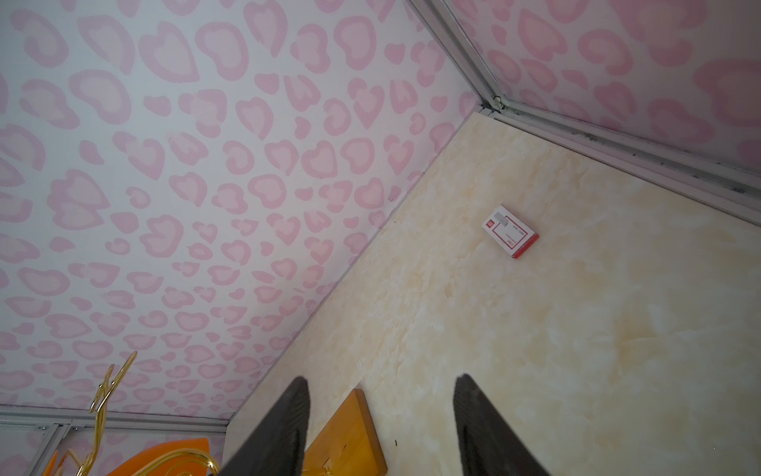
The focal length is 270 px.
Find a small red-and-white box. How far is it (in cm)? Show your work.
Location: (508, 230)
Endpoints: (491, 214), (527, 248)
Span in pixels = √((527 - 491)² + (248 - 214)²) = 50 px
Physical span ≈ 6.9 cm
Depth = focal length · physical span / span in pixels = 270 · 6.9 / 50 = 37.3 cm
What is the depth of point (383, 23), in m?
0.44
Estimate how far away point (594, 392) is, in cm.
24.6
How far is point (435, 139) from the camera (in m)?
0.57
